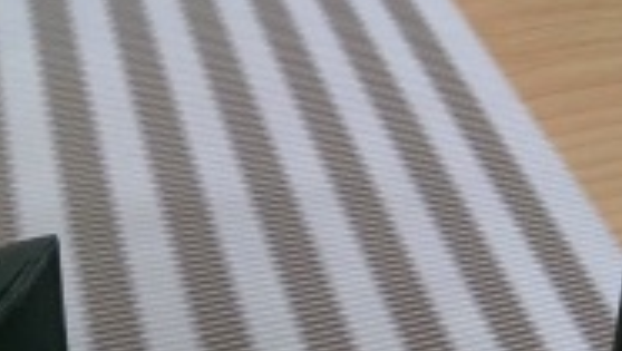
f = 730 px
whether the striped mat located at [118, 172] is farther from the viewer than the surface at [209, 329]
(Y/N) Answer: Y
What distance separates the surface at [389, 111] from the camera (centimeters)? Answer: The depth is 21.7 cm.
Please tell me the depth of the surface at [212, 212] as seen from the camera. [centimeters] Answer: Approximately 18.1 cm.
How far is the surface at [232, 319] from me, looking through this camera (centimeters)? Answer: Around 16.2 cm.
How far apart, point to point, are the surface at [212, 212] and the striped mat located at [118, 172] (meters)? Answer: 0.026 m
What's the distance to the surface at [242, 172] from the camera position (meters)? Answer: The camera is 0.191 m from the surface at [242, 172].
